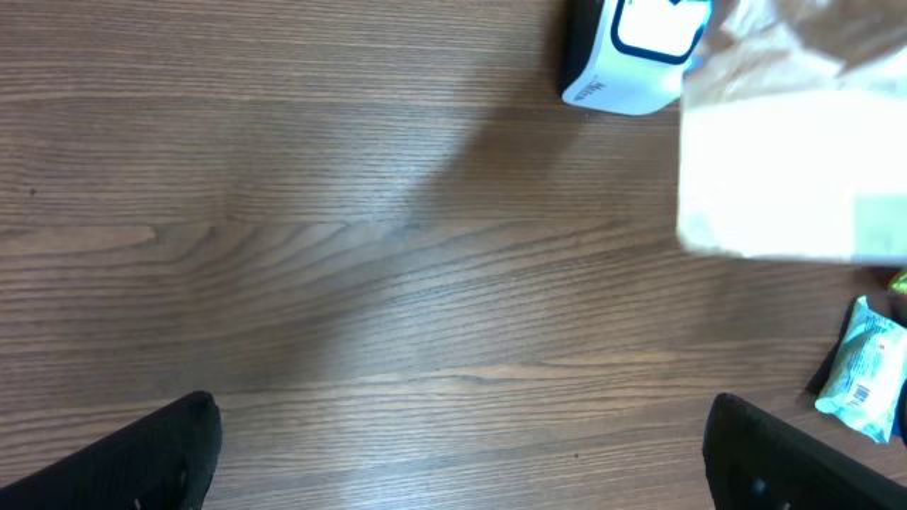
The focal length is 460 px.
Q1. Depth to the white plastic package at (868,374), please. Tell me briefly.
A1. It's 17.2 in away.

